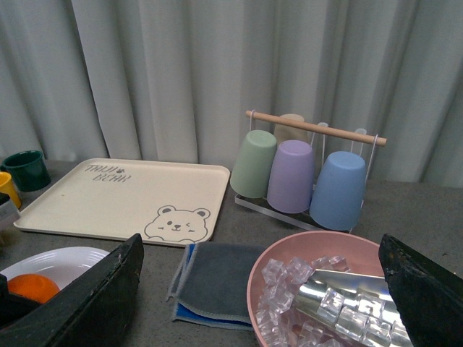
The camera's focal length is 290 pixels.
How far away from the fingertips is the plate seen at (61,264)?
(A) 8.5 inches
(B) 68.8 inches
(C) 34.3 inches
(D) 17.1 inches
(D)
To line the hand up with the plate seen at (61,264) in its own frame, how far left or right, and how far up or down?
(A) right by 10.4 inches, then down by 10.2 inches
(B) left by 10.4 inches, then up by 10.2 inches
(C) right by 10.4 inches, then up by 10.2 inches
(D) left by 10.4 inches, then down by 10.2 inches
(D)
